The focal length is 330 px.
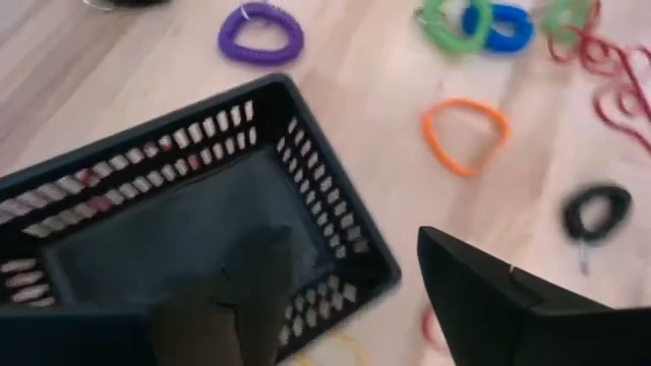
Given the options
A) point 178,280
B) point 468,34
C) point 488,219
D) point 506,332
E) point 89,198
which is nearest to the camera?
point 506,332

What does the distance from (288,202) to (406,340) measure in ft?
0.35

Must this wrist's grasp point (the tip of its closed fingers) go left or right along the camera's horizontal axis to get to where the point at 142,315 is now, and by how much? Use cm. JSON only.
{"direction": "left", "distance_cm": 3.0}

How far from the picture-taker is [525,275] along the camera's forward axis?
70mm

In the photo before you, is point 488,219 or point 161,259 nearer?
point 161,259

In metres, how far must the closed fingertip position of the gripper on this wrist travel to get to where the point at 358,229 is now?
0.05

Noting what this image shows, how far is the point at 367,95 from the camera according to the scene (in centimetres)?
22.7

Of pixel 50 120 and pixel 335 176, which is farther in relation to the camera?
pixel 50 120

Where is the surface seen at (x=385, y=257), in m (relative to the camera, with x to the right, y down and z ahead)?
(0.025, 0.032, 0.147)

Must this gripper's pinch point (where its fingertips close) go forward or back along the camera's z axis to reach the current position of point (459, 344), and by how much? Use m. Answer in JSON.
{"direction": "back", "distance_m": 0.029}

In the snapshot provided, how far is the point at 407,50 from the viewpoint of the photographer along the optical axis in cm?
24.2

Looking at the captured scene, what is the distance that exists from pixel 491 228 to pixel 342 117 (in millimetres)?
126

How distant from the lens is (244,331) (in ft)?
0.21

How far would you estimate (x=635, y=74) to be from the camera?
27.7 centimetres

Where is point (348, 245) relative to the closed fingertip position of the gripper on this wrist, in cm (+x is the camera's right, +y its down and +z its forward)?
(0.1, 1.3, 6.8)

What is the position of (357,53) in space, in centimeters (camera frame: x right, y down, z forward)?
(2.1, -9.4, 23.3)

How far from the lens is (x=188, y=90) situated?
0.21 m

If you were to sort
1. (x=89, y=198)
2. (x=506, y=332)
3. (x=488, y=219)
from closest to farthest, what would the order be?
1. (x=506, y=332)
2. (x=89, y=198)
3. (x=488, y=219)

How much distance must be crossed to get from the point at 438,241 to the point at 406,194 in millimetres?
128

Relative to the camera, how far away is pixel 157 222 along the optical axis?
0.605 feet

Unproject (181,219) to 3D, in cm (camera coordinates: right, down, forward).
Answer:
(-8.4, 1.9, 18.7)

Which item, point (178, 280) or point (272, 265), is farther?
point (178, 280)

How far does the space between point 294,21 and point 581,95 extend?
0.764 feet

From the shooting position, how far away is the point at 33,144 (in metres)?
0.18

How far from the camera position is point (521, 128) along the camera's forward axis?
0.24 meters

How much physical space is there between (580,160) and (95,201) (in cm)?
32.4

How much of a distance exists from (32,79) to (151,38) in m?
0.07
